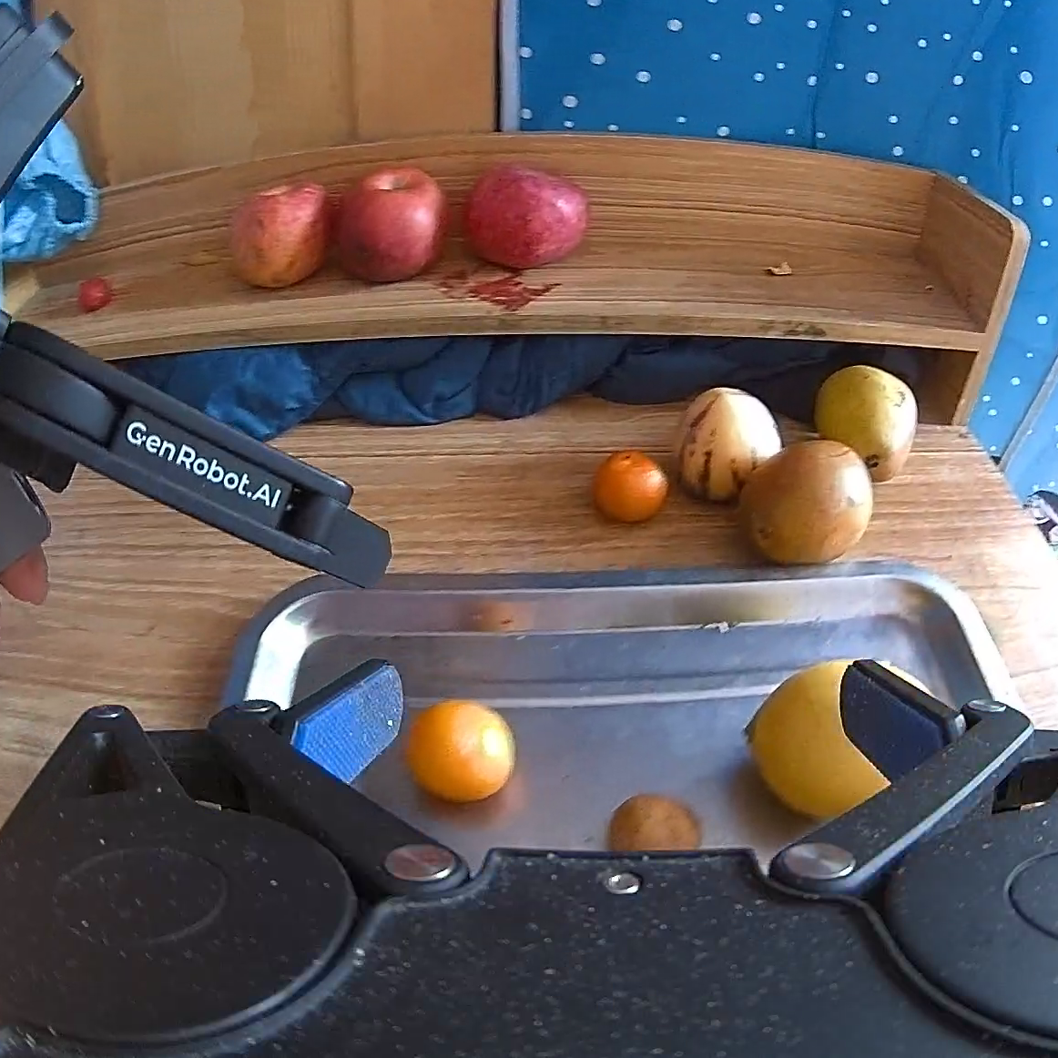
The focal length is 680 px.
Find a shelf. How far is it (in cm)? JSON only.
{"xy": [704, 284], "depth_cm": 36.6}
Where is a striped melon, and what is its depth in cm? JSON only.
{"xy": [726, 442], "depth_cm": 30.6}
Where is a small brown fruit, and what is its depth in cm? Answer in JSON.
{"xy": [655, 822], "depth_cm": 19.0}
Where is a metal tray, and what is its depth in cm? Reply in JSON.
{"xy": [613, 597], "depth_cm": 27.0}
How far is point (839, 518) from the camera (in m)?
0.28
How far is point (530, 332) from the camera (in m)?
0.34
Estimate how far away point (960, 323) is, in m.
0.36
